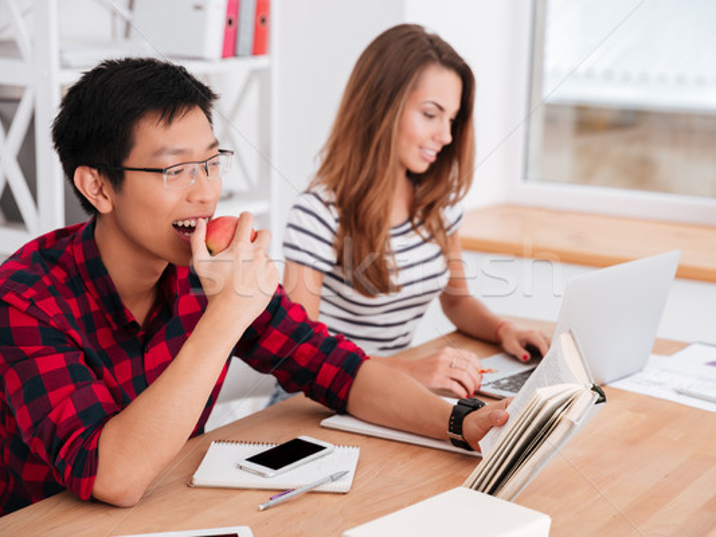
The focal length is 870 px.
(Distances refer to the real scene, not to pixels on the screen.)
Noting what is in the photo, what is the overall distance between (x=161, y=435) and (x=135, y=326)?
255 millimetres

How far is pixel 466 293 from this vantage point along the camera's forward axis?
1978 millimetres

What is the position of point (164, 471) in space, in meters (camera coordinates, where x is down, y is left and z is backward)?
(0.27, 0.25, -1.15)

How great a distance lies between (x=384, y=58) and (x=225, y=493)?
3.56ft

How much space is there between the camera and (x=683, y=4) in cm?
275

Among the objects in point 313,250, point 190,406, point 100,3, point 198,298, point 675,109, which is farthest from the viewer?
point 675,109

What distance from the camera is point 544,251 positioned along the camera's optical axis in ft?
8.62

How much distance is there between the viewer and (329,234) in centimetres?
183

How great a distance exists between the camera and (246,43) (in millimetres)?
2522

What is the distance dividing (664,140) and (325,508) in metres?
2.26

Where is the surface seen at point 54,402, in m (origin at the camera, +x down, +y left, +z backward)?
(0.16, 0.37, -1.06)

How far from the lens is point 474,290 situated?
2.93m

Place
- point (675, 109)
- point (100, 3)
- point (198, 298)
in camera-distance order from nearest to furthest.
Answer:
point (198, 298) < point (100, 3) < point (675, 109)

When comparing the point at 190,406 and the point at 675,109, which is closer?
the point at 190,406

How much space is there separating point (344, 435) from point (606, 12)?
2.11 metres

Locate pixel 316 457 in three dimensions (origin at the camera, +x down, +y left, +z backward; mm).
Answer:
(253, 56, -1172)

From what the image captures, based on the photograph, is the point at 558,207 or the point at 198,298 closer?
the point at 198,298

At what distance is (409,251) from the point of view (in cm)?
192

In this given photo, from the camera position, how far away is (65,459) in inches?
40.7

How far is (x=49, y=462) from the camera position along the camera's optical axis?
106cm

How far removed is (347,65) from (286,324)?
1.48 metres

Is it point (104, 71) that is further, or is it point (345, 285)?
point (345, 285)

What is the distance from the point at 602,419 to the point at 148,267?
2.42 feet
